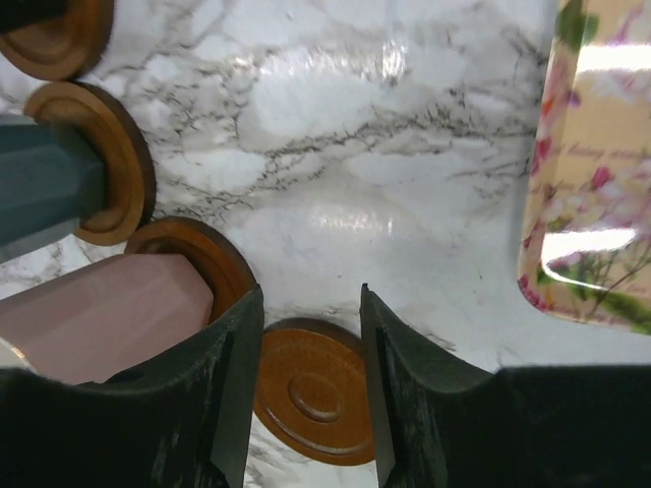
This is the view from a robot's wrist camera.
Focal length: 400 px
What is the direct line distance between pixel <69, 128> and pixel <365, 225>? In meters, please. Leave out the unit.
0.195
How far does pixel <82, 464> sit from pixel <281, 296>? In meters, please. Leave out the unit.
0.208
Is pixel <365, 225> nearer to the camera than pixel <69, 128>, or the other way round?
pixel <365, 225>
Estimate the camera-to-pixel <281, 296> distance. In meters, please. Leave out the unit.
0.253
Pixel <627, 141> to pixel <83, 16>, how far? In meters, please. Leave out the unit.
0.276
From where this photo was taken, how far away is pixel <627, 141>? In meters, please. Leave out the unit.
0.154
